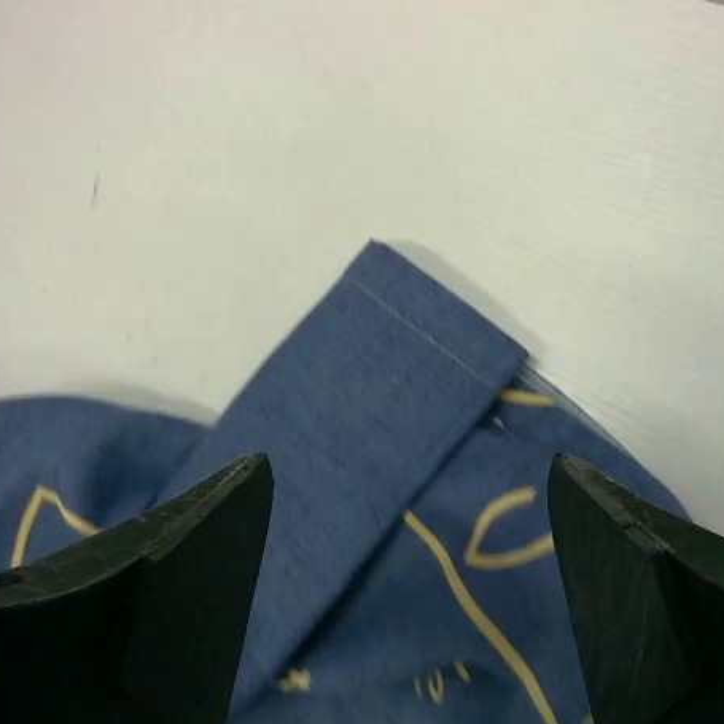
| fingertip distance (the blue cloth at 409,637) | 10 centimetres |
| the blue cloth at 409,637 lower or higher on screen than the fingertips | lower |
